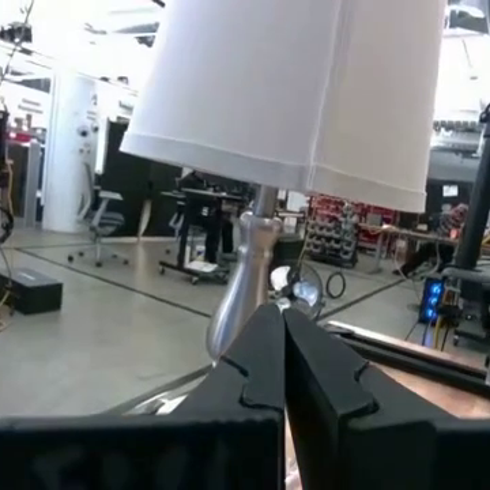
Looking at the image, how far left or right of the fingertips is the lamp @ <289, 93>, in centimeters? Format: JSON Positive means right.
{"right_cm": 1.5}

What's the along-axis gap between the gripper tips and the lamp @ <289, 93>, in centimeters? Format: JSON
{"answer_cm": 17.9}

